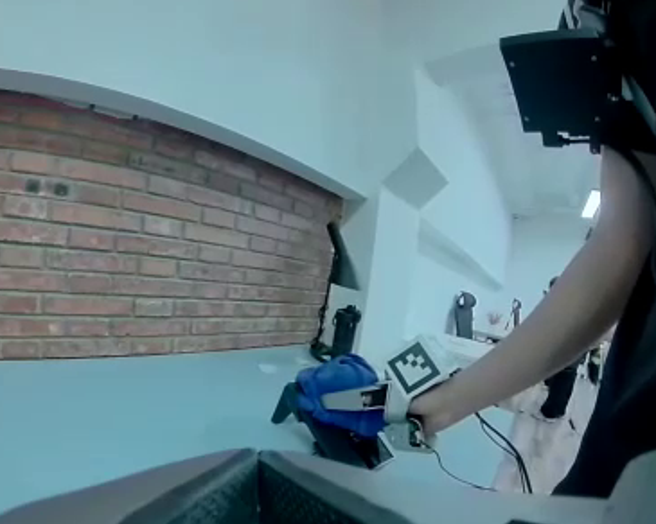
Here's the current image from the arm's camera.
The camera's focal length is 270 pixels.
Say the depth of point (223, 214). 838mm
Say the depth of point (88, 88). 429mm
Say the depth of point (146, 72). 512mm
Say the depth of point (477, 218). 2808mm
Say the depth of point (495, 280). 3893mm
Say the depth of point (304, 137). 908mm
